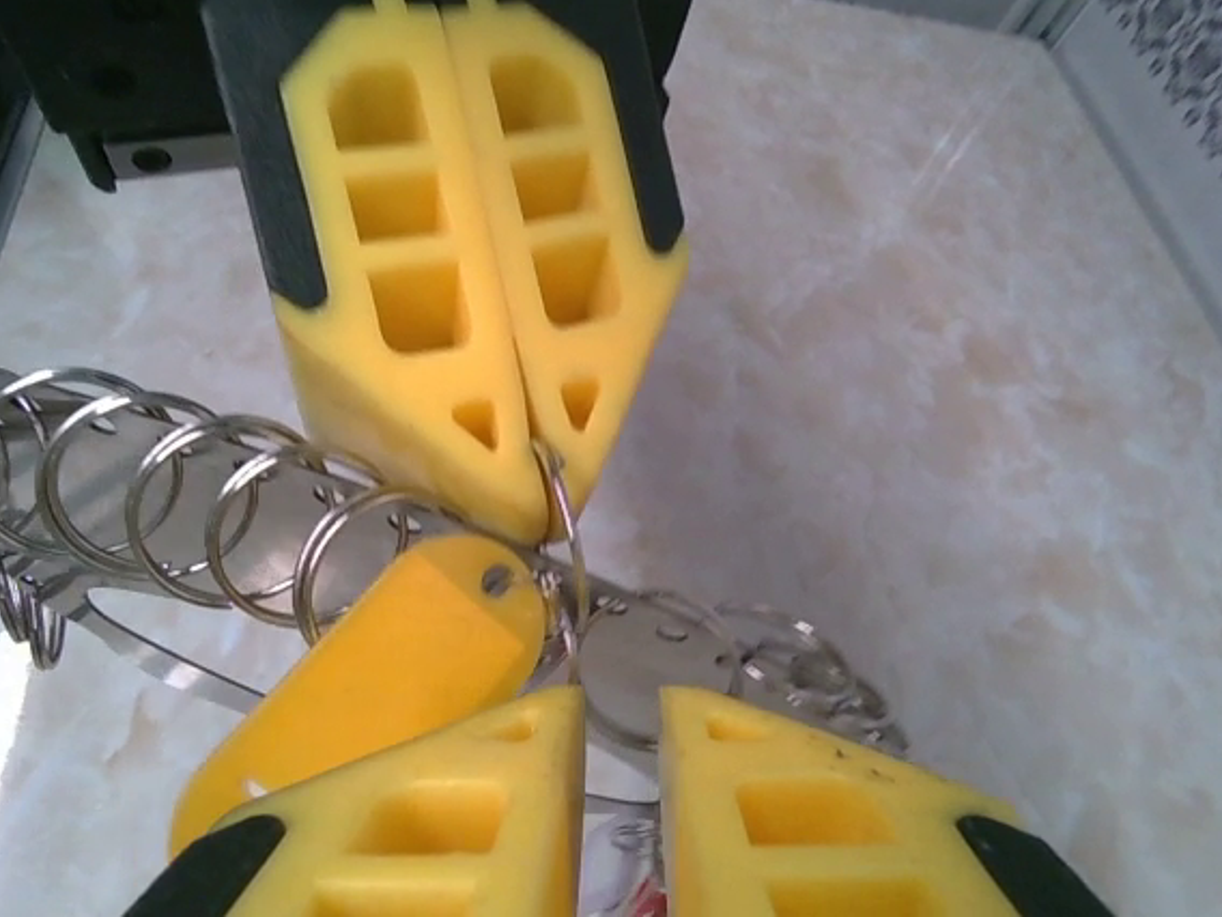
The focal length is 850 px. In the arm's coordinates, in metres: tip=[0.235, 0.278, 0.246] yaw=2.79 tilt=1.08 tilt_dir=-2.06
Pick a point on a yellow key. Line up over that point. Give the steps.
Yellow key: pixel (373, 661)
Going straight down, the gripper lands at: (435, 911)
Offset right in the picture ≈ -0.029 m
Offset up in the picture ≈ 0.006 m
Picture right, in the arm's axes = (cos(yaw), sin(yaw)) = (cos(2.79), sin(2.79)) = (-0.939, 0.344)
Picture up, in the arm's axes = (-sin(yaw), cos(yaw)) = (-0.344, -0.939)
Move = offset right × picture right + offset up × picture up = -0.029 × (-0.939, 0.344) + 0.006 × (-0.344, -0.939) = (0.025, -0.016) m
New position = tip + move = (0.235, 0.278) + (0.025, -0.016) = (0.260, 0.262) m
Distance to move = √(0.025² + (-0.016)²) = 0.030 m
Already lined up (within 0.02 m)? 0.030 ≥ 0.02, so no
